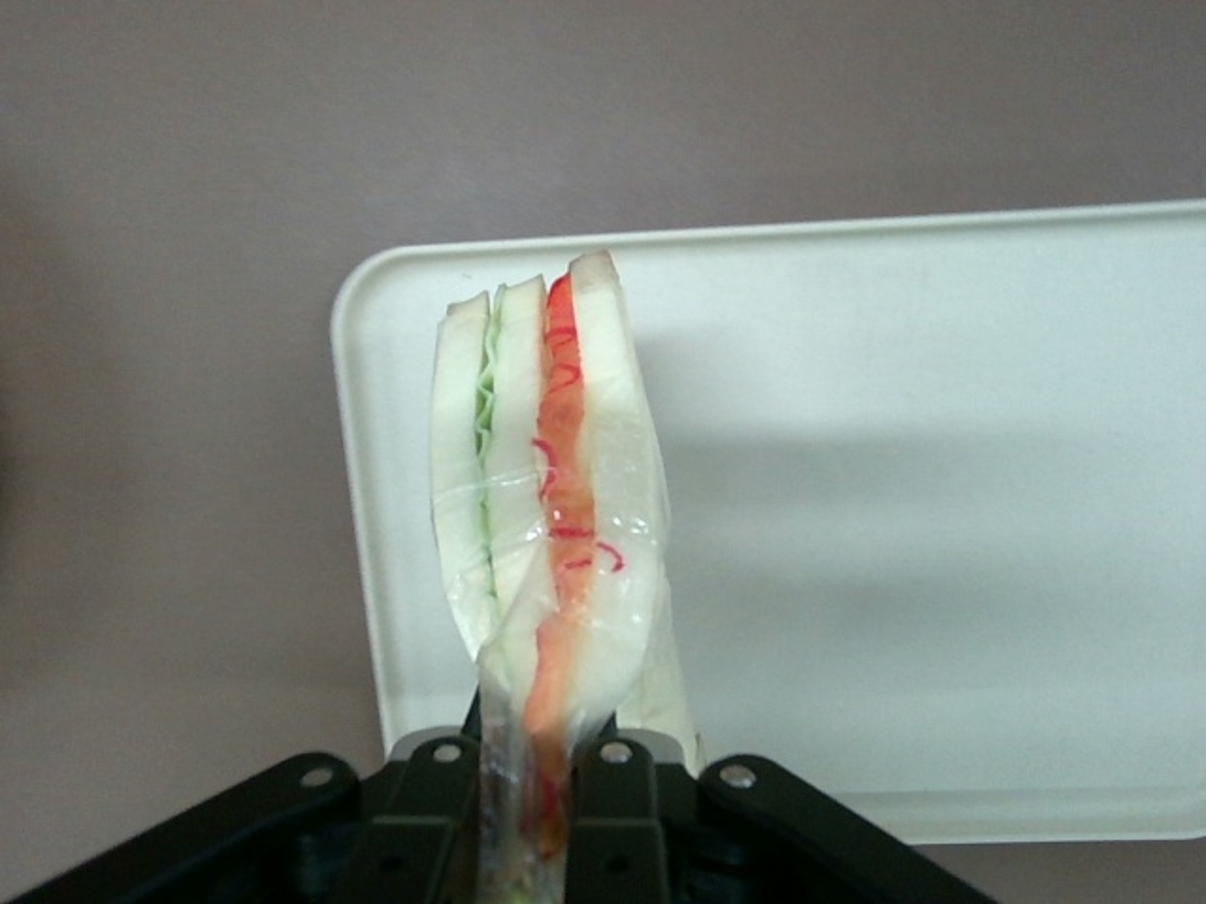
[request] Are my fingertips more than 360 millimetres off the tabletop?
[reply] no
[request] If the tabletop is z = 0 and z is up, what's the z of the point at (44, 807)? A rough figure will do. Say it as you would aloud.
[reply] zero millimetres
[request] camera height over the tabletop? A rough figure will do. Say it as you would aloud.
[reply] two hundred ninety-nine millimetres
